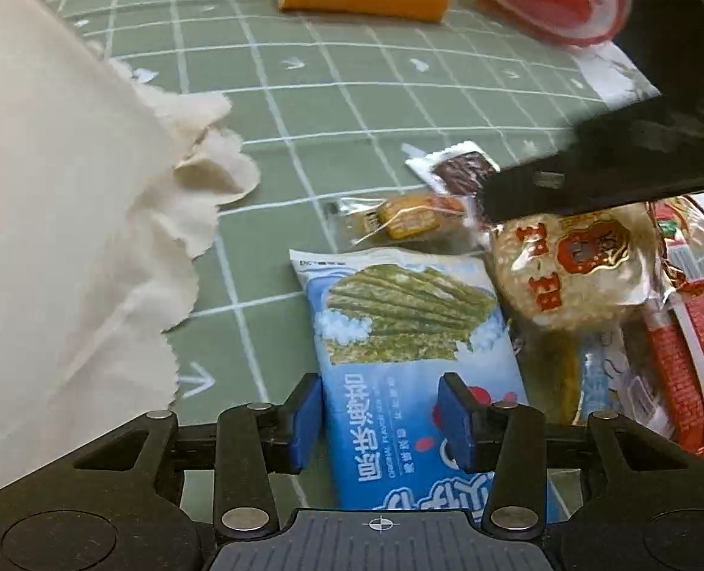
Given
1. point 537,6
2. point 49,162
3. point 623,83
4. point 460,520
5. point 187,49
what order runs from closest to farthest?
point 460,520
point 49,162
point 187,49
point 537,6
point 623,83

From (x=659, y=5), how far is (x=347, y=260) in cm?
235.3

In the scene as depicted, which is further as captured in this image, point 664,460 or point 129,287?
point 129,287

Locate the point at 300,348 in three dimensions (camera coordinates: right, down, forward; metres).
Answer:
(-0.021, 0.025, 0.181)

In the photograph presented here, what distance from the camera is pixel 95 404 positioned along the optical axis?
0.141 metres

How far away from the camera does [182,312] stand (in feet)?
0.562

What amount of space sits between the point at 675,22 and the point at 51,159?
2.378m

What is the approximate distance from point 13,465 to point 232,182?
0.511ft

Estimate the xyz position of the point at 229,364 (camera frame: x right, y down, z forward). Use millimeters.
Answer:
(-47, 30, 170)

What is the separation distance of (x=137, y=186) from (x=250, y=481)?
0.476ft

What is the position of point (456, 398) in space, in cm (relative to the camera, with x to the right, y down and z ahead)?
(2.8, 3.1, 12.1)

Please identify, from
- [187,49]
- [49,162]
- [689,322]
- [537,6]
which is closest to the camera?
[49,162]

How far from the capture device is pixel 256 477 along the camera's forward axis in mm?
73

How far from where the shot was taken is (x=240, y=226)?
20.3 cm

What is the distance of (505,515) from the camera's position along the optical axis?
0.200 feet

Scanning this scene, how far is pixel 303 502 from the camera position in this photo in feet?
0.476

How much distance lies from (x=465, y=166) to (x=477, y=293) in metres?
0.115

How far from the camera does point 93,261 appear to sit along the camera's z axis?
0.149 m

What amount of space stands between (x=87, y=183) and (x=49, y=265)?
35 mm

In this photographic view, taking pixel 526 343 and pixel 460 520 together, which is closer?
pixel 460 520

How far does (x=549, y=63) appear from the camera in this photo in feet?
1.313

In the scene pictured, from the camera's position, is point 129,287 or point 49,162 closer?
point 49,162

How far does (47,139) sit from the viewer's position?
0.127 meters
